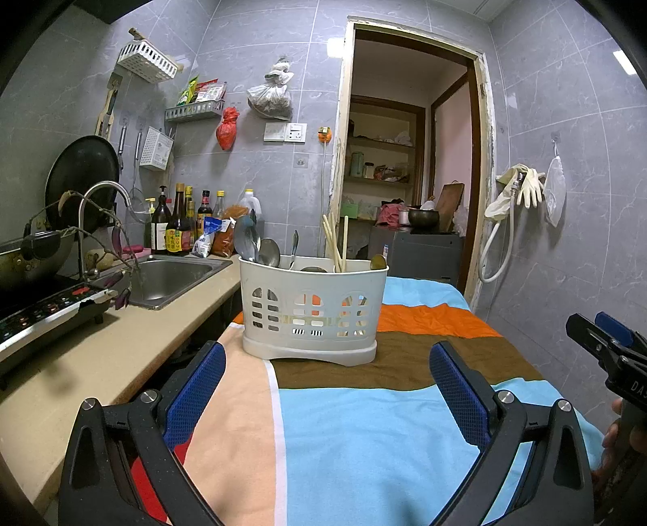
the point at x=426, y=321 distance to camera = 0.467 m
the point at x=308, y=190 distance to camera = 0.957 m
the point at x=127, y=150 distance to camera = 0.605 m
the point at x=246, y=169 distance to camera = 0.928 m
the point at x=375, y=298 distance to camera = 0.301 m
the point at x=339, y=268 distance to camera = 0.337 m
